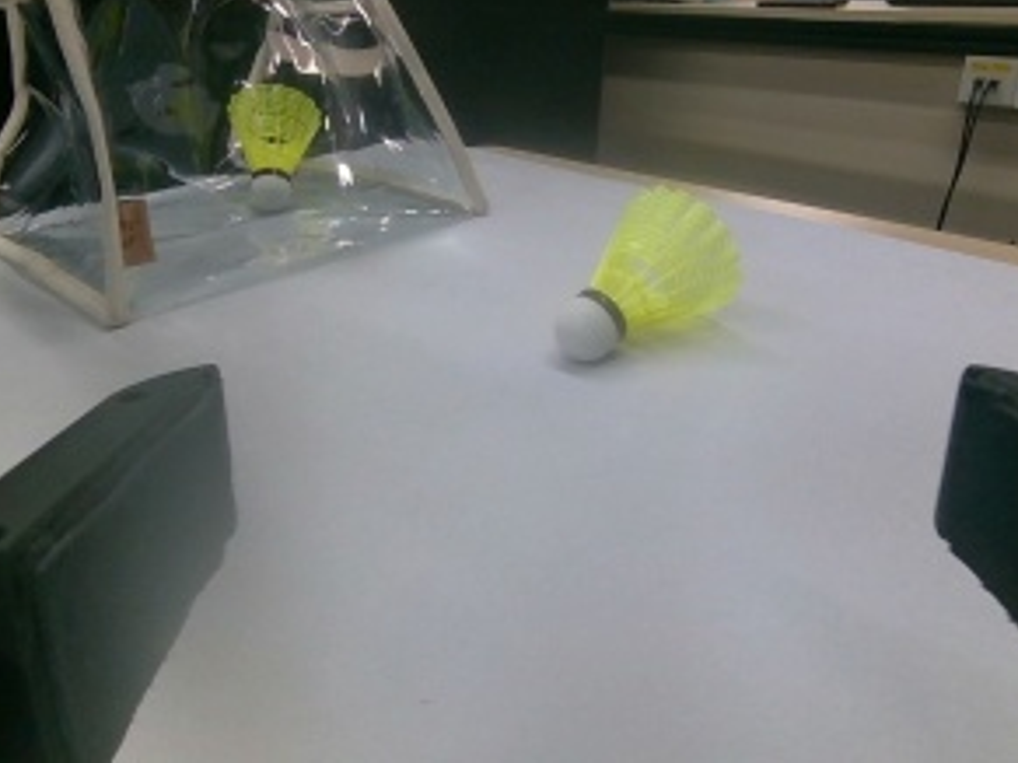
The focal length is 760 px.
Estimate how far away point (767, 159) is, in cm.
160.4
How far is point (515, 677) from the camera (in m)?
0.18
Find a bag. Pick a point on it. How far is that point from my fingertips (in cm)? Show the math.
Where the fingertips would meet: at (576, 386), depth ≈ 11.2 cm
Bag: at (376, 187), depth ≈ 50.9 cm
Ahead = object depth − fingertip depth = 50.9 − 11.2 = 39.7 cm
Right of the fingertips ≈ -10.3 cm
Down from the fingertips ≈ -11.0 cm
Straight-line distance = √(ahead² + right² + down²) = √(39.7² + (-10.3)² + (-11.0)²) = 42.5 cm
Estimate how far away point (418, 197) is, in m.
0.51
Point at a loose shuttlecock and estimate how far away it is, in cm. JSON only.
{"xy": [659, 264], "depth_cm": 32.0}
